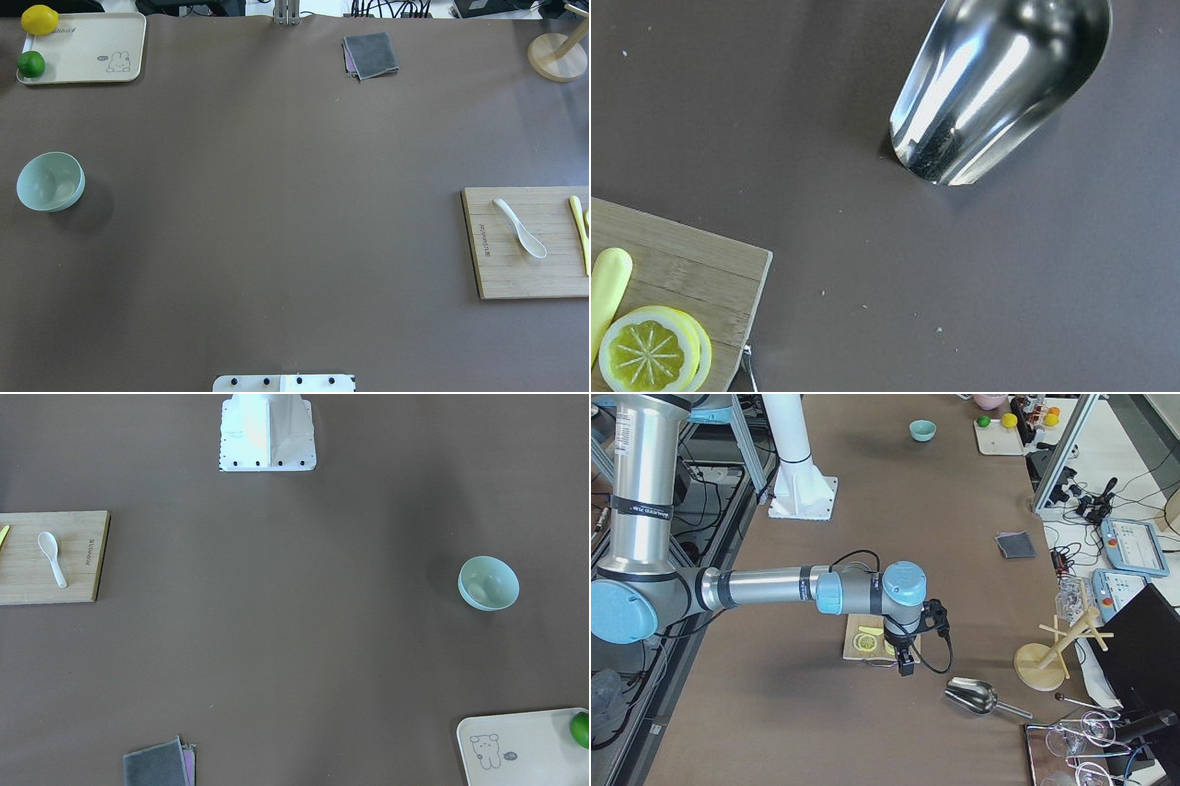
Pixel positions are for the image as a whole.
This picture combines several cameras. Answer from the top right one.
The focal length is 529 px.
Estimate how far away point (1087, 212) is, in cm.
34.8
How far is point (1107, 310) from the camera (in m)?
0.349
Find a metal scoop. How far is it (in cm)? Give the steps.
Pixel: (999, 82)
Edge pixels: (926, 40), (1059, 107)
Size in the image = sqrt((1059 - 926)**2 + (107 - 40)**2) = 149 px
Physical size ~ 9.1 cm
Distance from the camera = focal length * physical size / size in the image = 529 * 9.1 / 149 = 32.3 cm
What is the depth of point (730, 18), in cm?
34.9
